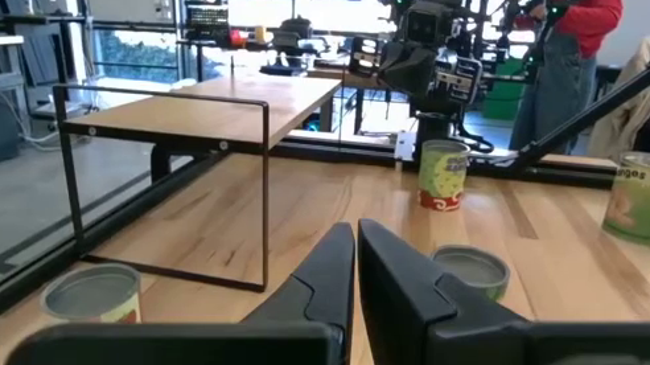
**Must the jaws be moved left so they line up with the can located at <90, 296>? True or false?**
true

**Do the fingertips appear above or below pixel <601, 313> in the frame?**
above

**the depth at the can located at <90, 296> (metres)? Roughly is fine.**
0.31

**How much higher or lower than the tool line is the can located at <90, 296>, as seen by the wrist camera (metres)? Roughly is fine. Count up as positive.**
-0.14

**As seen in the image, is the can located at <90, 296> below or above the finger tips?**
below

